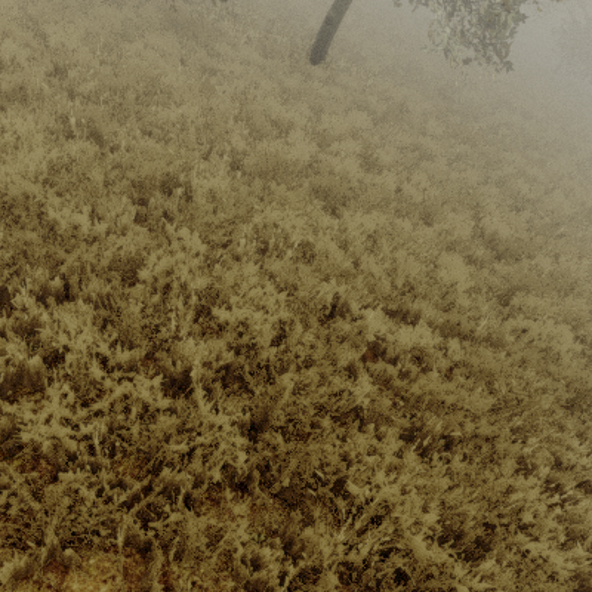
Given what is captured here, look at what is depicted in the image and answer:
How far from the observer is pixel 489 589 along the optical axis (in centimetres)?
340

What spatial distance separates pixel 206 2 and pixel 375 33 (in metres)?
9.35

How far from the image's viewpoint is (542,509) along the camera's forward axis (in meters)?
3.98

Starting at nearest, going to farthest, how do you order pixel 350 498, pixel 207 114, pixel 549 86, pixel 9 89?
pixel 350 498, pixel 9 89, pixel 207 114, pixel 549 86

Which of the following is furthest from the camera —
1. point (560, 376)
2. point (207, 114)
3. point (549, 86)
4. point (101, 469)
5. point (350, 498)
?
point (549, 86)

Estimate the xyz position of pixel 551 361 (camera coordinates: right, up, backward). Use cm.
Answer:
(328, -89, -633)

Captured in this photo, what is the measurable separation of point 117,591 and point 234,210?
420cm

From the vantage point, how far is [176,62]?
9693 mm

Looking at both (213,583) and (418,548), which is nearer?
(213,583)

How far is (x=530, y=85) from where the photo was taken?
29948 millimetres

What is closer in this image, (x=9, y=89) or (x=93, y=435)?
(x=93, y=435)

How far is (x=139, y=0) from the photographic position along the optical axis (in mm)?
12501

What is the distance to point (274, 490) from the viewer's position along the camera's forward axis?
3.38m

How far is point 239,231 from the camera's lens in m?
5.85

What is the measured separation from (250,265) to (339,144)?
18.4 ft

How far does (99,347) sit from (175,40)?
9.02 metres

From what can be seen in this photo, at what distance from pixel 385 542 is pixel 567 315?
4923 millimetres

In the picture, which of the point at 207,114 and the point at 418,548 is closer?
the point at 418,548

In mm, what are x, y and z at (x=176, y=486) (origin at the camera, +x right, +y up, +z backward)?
(-853, -1362, -3182)

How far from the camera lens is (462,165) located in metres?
11.7

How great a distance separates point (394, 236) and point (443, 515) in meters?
4.11

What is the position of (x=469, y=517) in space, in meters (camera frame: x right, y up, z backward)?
(1.40, -1.80, -3.74)

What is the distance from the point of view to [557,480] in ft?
15.3
